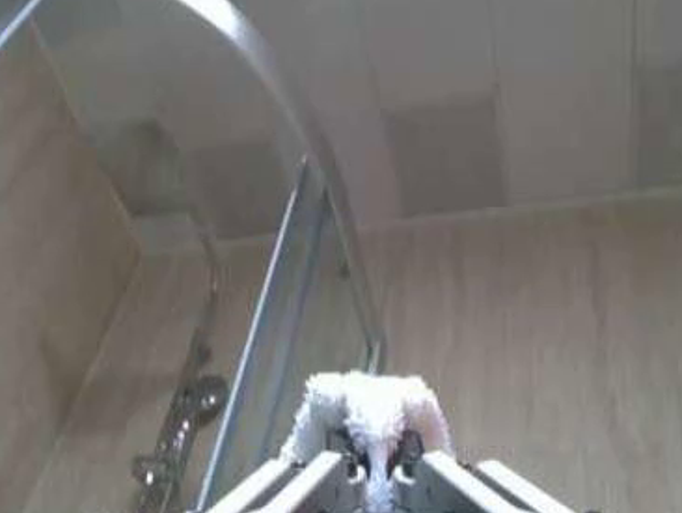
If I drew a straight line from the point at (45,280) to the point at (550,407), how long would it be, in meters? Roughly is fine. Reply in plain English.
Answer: They're about 1.3 meters apart.
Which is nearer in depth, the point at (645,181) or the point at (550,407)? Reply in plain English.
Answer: It looks like the point at (550,407) is nearer.
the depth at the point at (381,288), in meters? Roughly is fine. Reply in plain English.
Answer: It's roughly 1.6 meters from the lens.
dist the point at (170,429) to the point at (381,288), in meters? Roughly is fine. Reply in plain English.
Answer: That's roughly 0.6 meters.
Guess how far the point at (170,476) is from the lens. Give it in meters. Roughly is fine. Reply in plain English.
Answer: The point at (170,476) sits about 1.4 meters away.
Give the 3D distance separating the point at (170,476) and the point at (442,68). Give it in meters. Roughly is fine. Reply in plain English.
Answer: My estimate is 1.0 meters.
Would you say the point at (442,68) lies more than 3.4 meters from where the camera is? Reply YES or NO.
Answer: NO
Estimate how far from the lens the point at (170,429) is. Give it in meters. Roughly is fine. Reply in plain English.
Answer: It's 1.5 meters away.
